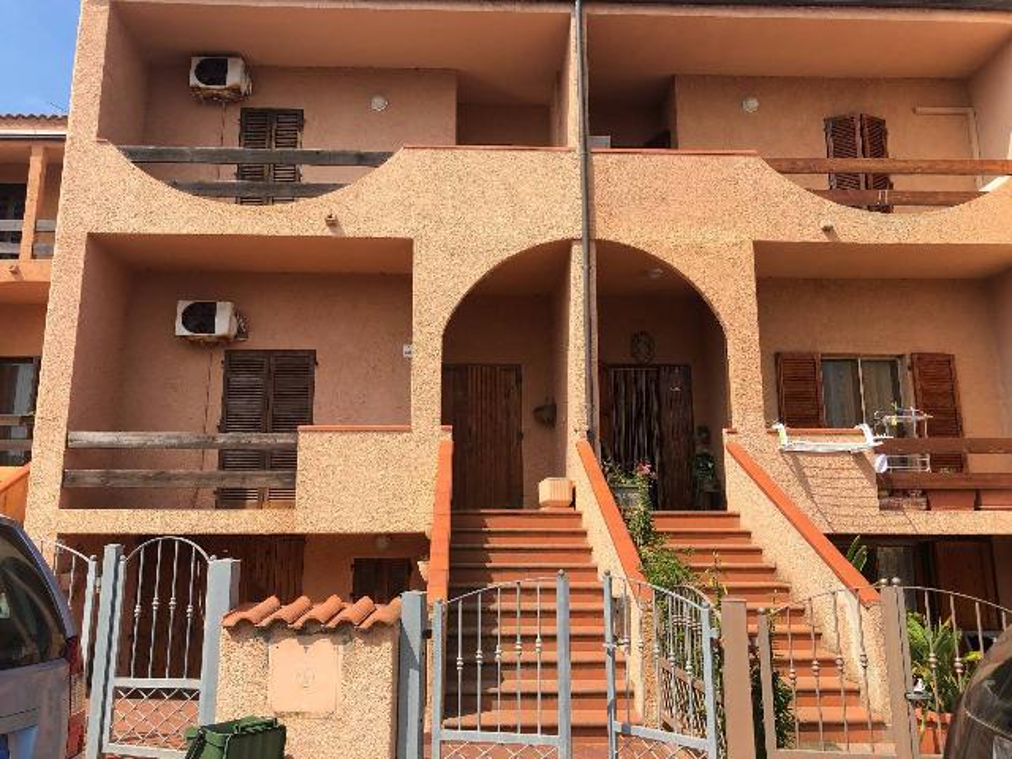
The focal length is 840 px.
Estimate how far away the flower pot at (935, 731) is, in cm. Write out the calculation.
Opposite edges: (933, 710), (933, 758)
True span: about 39.5 cm
Apparent span = 758 - 710 = 48 px
Depth = focal length * true span / apparent span = 840 * 39.5 / 48 = 691.2 cm
